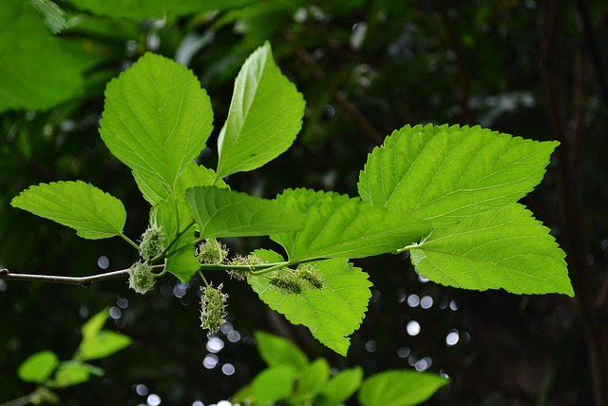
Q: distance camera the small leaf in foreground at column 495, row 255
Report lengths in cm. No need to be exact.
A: Roughly 40 cm.
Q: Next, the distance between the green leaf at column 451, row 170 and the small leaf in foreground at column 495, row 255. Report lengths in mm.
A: About 42 mm, straight-line.
